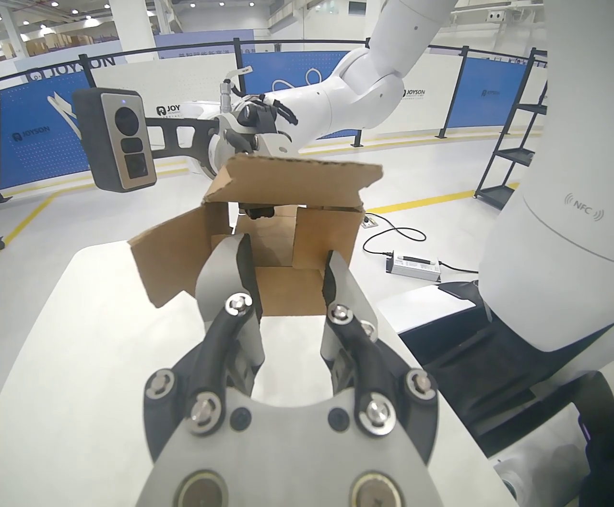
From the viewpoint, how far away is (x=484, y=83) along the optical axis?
9.985 feet

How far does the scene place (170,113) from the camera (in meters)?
2.394

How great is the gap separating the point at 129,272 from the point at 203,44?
2.819 m

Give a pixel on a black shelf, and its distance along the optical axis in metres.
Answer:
[519,153], 1.700 metres

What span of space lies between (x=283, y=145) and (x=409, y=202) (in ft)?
6.848

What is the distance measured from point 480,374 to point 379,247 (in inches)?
39.39

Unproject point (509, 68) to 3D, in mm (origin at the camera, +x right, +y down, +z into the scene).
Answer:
(3123, -2727, 2947)

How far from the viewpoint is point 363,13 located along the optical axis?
3.724m

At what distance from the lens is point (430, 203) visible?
6.305 feet

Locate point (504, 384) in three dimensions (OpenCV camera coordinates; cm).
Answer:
(52.5, 31.4, 53.1)

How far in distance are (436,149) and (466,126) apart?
1.127 meters

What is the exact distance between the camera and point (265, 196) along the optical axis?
0.100 m

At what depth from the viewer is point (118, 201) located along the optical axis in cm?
216.4

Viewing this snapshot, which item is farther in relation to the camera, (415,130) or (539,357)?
(415,130)

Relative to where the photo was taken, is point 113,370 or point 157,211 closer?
point 113,370

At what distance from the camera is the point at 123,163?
156 millimetres

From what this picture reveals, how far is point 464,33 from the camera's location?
371.9 cm

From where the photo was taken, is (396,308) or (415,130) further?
(415,130)
